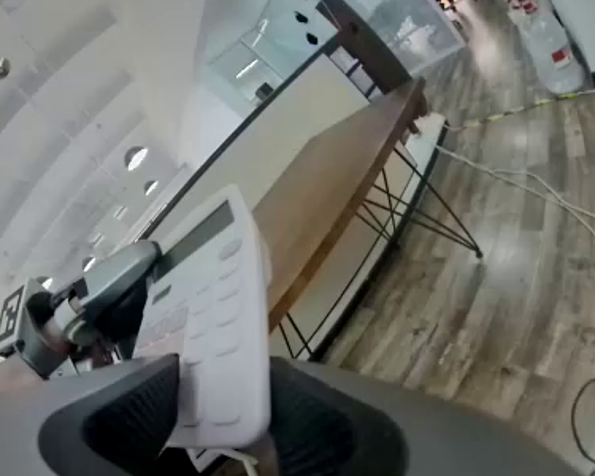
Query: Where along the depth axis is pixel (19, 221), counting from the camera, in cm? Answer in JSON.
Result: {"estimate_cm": 239.0}
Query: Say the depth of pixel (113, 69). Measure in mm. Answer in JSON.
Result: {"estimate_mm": 2649}
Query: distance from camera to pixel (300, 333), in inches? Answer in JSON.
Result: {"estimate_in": 44.4}
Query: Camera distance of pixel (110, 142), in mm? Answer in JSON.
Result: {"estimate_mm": 3732}
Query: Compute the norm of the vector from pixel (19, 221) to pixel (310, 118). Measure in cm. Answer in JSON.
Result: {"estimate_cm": 502.4}
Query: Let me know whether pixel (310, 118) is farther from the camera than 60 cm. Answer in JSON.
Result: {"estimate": true}
